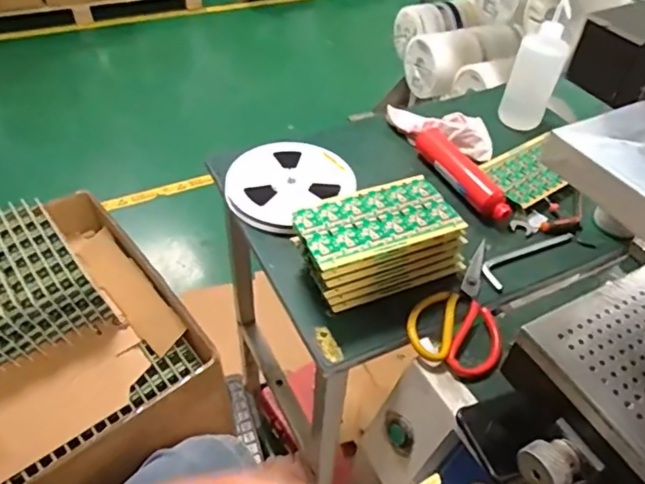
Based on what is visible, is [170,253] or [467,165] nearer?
[467,165]

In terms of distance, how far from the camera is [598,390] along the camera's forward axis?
361 millimetres

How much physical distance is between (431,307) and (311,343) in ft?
0.474

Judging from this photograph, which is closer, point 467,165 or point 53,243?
point 53,243

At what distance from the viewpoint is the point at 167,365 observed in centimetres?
67.7

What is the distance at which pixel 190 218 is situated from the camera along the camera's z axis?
1.842m

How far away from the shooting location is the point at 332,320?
605 millimetres

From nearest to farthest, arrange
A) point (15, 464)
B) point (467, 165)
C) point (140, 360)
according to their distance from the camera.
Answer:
point (15, 464) < point (140, 360) < point (467, 165)

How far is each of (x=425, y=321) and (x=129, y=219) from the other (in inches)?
55.41

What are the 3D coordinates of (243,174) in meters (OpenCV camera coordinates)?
(-0.108, -0.092, 0.744)

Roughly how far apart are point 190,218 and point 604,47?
1.659 m

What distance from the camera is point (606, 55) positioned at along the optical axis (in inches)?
11.67

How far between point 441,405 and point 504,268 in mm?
207

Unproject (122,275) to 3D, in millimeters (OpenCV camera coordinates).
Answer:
(-272, 46, 740)

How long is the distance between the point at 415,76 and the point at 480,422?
1358 mm

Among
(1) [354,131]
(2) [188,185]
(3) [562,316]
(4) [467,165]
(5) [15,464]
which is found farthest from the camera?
(2) [188,185]

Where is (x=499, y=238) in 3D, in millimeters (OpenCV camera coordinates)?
(236, -4, 716)

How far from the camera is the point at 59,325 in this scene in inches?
25.90

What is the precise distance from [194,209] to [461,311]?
1.400 meters

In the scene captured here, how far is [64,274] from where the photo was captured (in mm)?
641

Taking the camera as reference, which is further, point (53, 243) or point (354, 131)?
point (354, 131)

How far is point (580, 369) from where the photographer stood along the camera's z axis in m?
0.371

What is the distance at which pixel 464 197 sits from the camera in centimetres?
75.4
